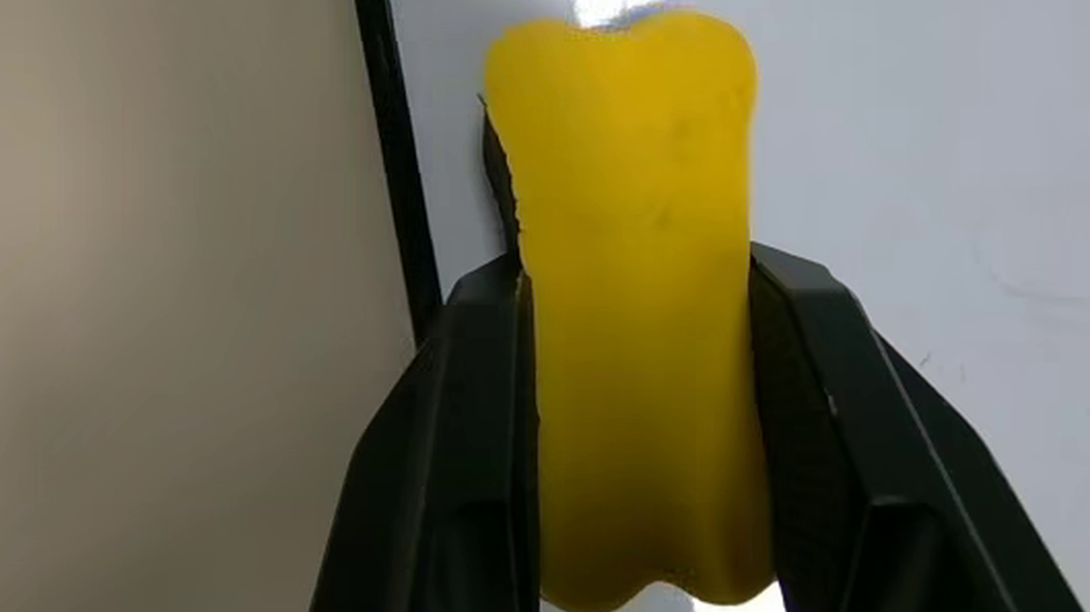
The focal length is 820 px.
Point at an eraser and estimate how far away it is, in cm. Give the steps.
Location: (633, 310)
Edges: (617, 29), (659, 580)
Apparent size = sqrt((659 - 617)^2 + (580 - 29)^2) = 553 px
Real size ≈ 5.8 cm
Depth = focal length * real size / apparent size = 820 * 5.8 / 553 = 8.6 cm
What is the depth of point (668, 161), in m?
0.088
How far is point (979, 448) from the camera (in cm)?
6.6
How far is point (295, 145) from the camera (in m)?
0.100
